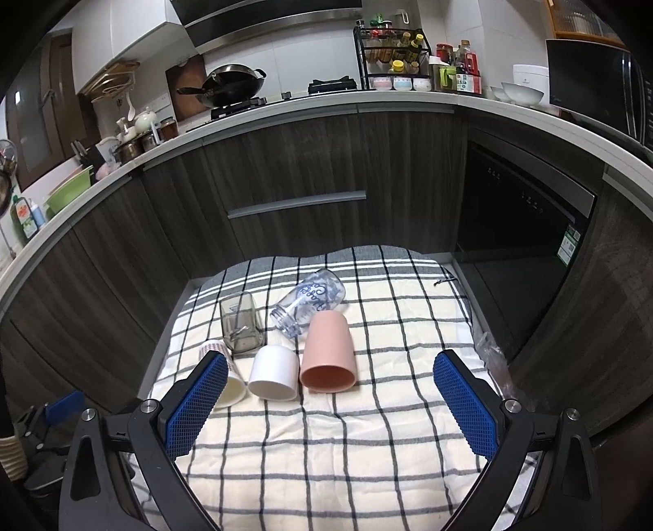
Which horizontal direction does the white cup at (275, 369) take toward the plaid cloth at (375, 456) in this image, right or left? right
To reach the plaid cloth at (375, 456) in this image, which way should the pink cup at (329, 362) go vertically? down
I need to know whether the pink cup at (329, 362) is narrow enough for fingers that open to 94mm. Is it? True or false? true
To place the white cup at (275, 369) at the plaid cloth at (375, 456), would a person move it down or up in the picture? down
